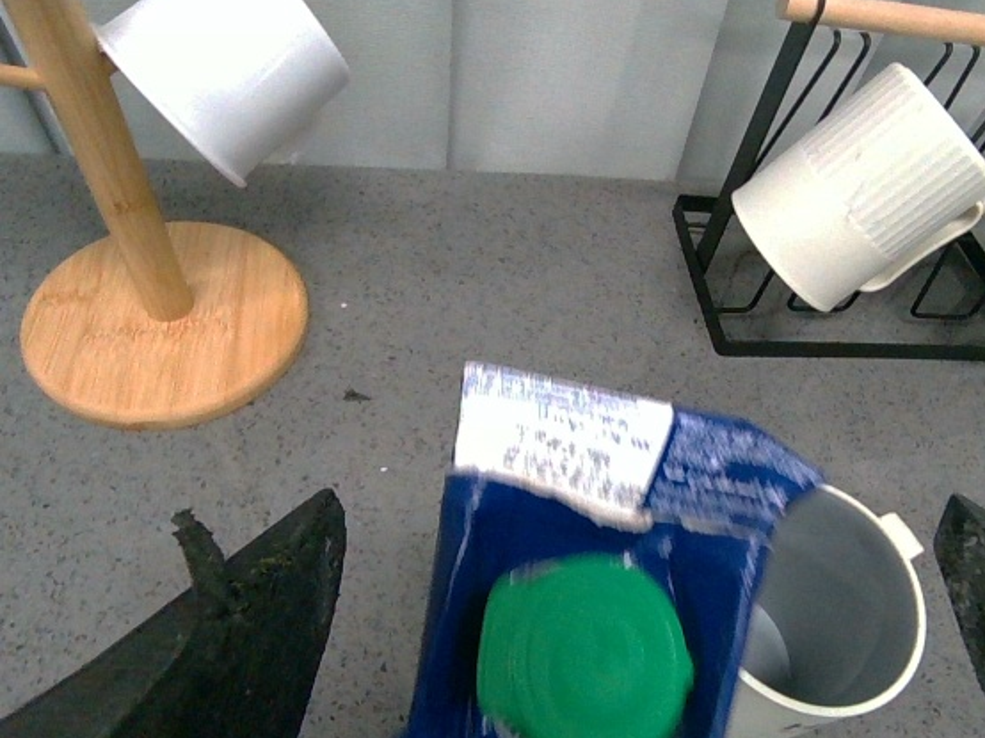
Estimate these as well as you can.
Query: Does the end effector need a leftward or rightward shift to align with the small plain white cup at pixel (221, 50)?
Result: Left.
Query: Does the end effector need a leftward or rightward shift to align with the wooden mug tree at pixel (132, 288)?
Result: Left.
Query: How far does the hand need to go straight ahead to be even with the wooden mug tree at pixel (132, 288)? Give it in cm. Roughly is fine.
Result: Approx. 26 centimetres.
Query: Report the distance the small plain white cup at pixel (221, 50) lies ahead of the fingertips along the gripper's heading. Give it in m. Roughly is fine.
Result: Approx. 0.20 metres.
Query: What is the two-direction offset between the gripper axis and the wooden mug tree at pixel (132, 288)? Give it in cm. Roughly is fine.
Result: 23 centimetres to the left and 7 centimetres down.
